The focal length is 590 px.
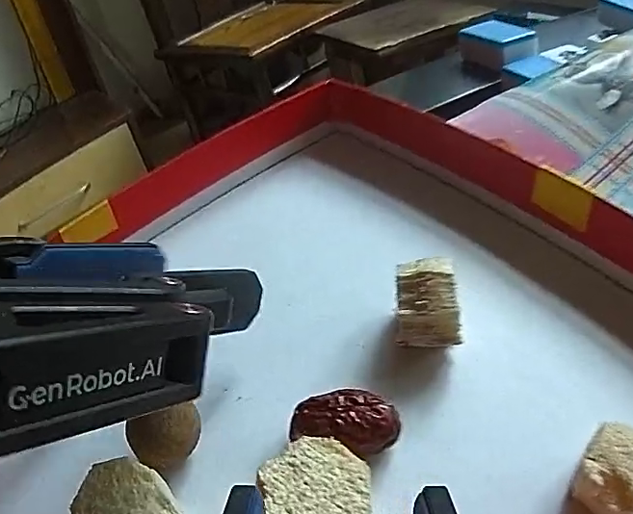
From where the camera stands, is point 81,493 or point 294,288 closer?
point 81,493

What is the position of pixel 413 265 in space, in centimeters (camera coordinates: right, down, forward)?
(3.0, 0.2, 18.0)

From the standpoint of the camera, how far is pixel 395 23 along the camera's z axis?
51.76 inches

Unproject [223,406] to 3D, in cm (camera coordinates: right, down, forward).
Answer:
(-3.0, 4.8, 18.5)

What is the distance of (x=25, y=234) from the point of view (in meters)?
1.558

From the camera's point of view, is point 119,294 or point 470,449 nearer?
point 119,294

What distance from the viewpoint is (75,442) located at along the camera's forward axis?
0.186 m

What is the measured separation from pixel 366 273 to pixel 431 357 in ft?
0.154

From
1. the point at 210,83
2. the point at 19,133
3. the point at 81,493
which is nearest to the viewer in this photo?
the point at 81,493

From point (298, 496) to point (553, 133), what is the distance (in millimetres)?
207

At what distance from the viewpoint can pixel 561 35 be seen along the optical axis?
364 mm

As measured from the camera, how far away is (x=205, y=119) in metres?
1.725

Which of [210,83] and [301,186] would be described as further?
[210,83]

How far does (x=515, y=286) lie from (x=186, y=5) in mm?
1614

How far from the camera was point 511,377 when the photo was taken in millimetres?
172

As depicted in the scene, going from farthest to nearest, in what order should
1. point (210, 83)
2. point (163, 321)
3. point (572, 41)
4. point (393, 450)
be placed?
point (210, 83), point (572, 41), point (393, 450), point (163, 321)

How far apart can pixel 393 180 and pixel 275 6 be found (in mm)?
1538

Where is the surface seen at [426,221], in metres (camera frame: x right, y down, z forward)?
(0.044, -0.015, 0.235)

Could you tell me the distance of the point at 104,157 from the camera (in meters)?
1.623

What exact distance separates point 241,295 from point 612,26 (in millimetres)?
337

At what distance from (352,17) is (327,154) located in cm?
130.9

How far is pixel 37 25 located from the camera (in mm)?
1659

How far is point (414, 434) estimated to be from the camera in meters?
0.164
